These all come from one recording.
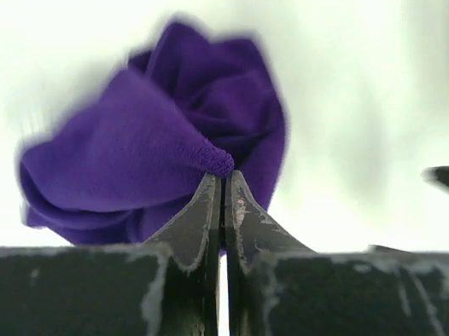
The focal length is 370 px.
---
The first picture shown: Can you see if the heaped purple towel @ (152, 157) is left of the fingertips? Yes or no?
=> yes
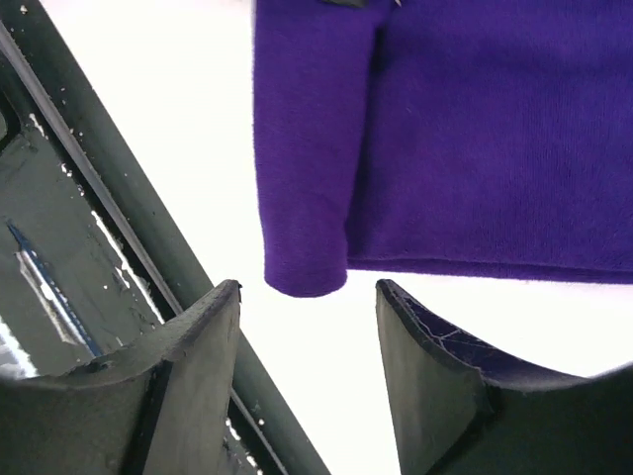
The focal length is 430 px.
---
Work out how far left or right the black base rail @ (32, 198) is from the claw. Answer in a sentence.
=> Measured sideways from the fingers, the position of the black base rail @ (32, 198) is 17.5 centimeters left.
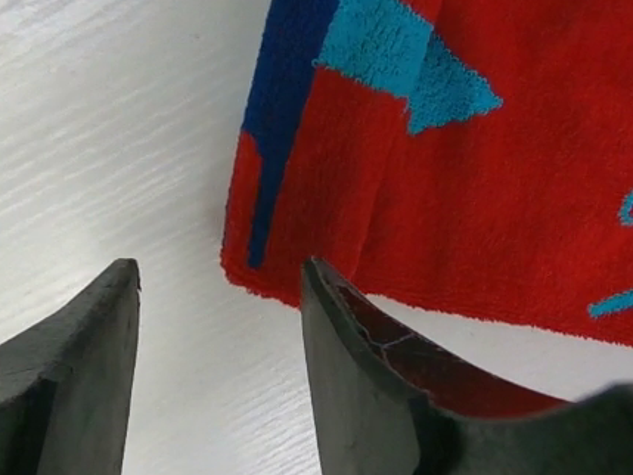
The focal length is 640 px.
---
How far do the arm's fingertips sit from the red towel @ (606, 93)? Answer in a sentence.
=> Distance from the claw tips to the red towel @ (606, 93) is estimated at 12.1 centimeters.
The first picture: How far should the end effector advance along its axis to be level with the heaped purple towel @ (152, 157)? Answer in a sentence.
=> In the gripper's forward direction, the gap from the tips to the heaped purple towel @ (152, 157) measures 3.1 centimeters.
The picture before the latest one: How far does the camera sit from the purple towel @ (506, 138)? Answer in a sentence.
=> The purple towel @ (506, 138) appears at a camera distance of 18.6 centimeters.
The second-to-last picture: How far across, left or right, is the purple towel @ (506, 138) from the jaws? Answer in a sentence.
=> The side offset from the fingertips to the purple towel @ (506, 138) works out to 8.7 centimeters right.
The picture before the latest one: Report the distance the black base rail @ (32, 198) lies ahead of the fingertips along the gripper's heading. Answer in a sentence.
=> The remaining forward travel before the fingers are even with the black base rail @ (32, 198) is 10.9 centimeters.
